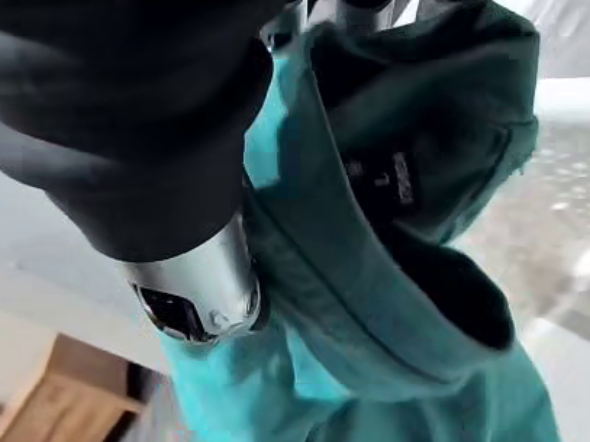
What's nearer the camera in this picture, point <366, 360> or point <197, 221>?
It's point <197, 221>.
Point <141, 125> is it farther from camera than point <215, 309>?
No
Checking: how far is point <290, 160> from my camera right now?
95 mm or so.
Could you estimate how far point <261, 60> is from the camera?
Point <261, 60> sits about 68 mm away.
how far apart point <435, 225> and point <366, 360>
The distance is about 41 mm.
